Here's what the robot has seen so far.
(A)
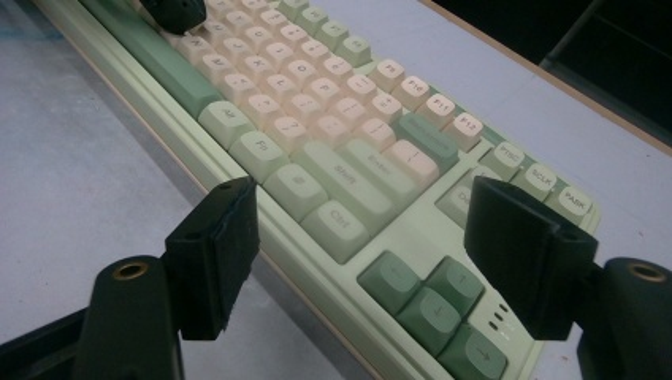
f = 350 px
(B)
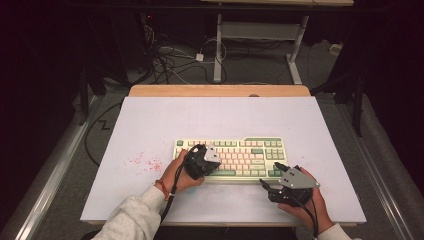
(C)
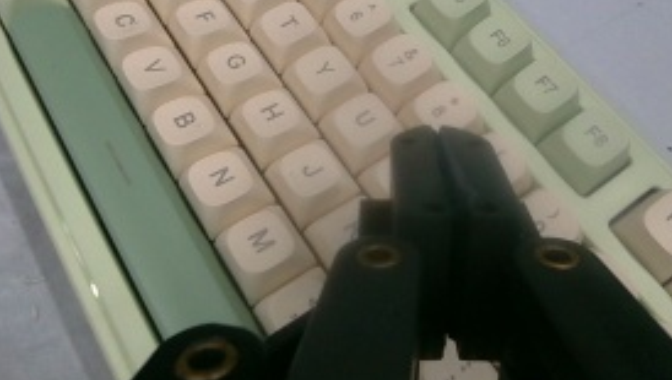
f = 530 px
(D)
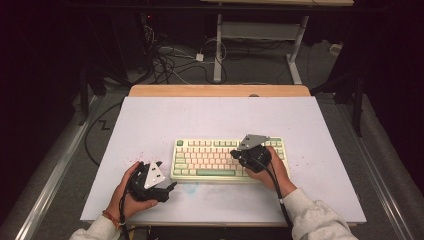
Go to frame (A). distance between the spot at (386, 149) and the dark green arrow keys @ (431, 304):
8 cm.
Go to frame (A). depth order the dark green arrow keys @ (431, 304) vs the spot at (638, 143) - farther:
The spot at (638, 143).
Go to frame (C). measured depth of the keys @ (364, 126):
14 cm.
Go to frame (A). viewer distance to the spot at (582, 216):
17 cm.
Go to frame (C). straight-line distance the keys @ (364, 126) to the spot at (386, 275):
7 cm.
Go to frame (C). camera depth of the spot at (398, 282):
7 cm.
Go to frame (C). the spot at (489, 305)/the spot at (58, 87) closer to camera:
The spot at (489, 305).
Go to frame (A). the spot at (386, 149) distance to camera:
17 cm.
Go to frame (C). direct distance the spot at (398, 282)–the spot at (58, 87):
11 cm.
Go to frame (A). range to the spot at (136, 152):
16 cm.
